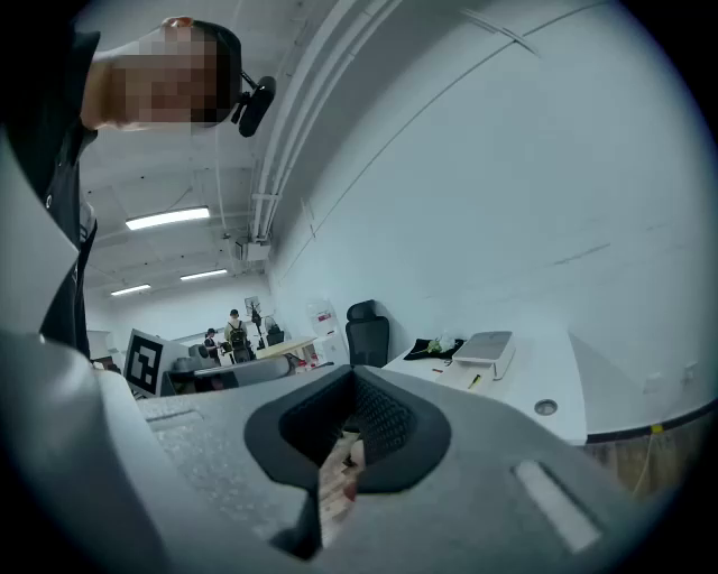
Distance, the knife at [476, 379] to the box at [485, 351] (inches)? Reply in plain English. Straight line: 4.6 inches.
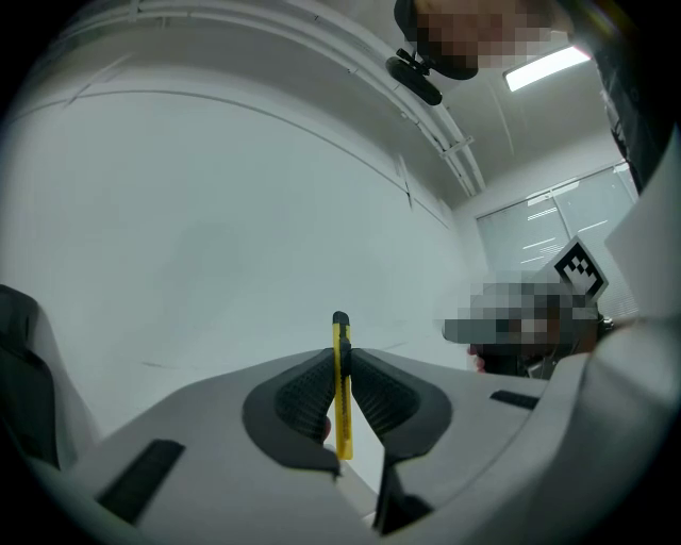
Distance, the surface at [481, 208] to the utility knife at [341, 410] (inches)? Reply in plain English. Straight line: 104.4 inches.
